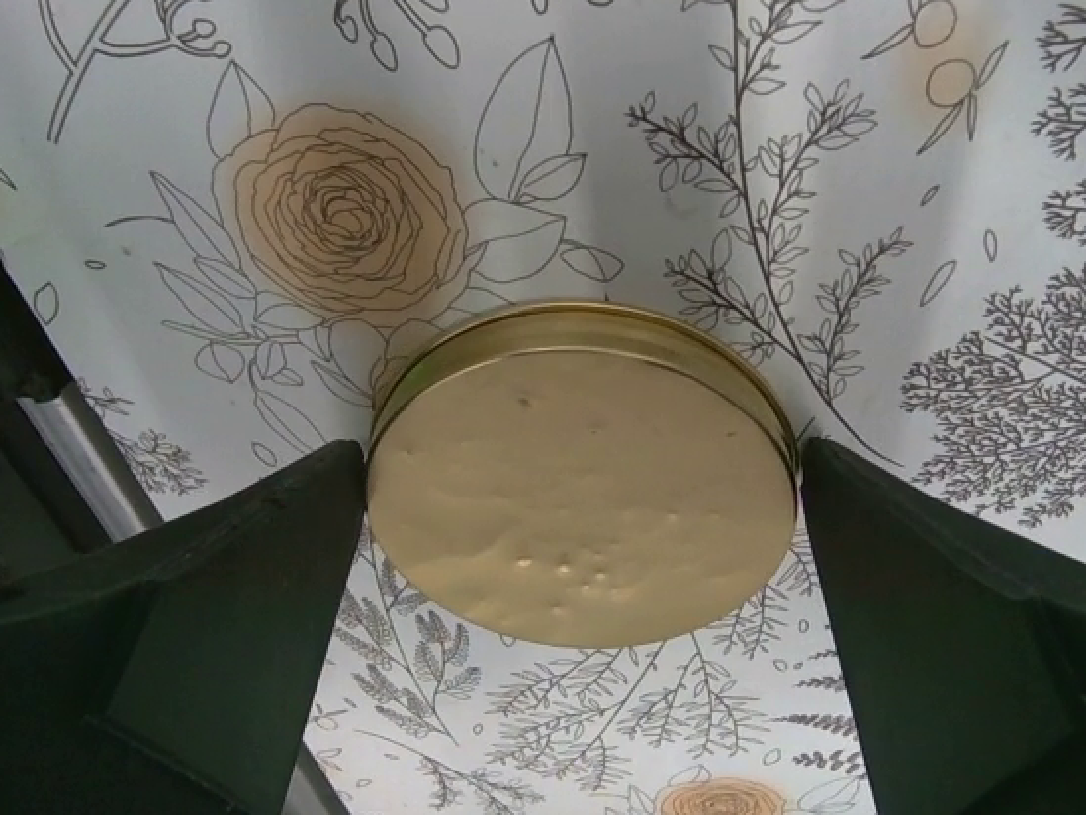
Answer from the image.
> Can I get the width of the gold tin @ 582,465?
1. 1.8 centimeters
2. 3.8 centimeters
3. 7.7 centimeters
3. 7.7 centimeters
